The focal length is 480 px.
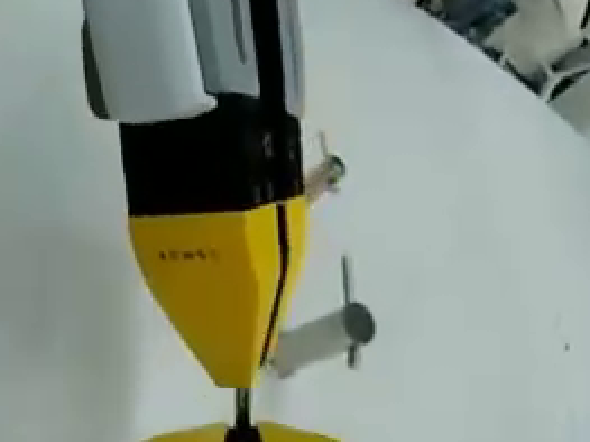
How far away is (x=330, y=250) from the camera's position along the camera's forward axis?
0.993 feet

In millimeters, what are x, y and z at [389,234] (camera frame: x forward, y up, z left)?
(344, -10, -69)

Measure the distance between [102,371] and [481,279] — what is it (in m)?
0.32

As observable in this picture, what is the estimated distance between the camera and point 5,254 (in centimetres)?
18.5

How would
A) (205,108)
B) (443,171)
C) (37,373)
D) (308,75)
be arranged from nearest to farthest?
1. (205,108)
2. (37,373)
3. (308,75)
4. (443,171)

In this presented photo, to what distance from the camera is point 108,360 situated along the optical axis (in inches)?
7.63

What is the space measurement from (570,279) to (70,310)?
1.832 ft

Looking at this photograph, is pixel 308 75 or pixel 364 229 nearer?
pixel 364 229

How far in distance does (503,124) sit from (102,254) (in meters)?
0.56

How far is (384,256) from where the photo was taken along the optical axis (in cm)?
33.0

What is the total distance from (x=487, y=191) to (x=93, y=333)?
412mm

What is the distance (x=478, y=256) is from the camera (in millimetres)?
407

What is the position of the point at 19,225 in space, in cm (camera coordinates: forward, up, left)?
(19.5, -0.2, 12.7)

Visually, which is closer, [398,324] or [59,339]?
[59,339]

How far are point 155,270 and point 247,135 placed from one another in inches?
1.29

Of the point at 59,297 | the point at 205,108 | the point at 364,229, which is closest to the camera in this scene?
the point at 205,108

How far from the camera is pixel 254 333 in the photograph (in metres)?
0.10

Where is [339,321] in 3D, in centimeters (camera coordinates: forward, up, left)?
(19.8, -4.2, -2.0)

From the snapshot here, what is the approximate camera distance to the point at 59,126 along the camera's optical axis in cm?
23.0

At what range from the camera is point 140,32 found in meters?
0.07

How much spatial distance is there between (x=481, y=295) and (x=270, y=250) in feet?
1.09

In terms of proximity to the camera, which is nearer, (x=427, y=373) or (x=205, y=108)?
(x=205, y=108)

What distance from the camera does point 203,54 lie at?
3.08 inches
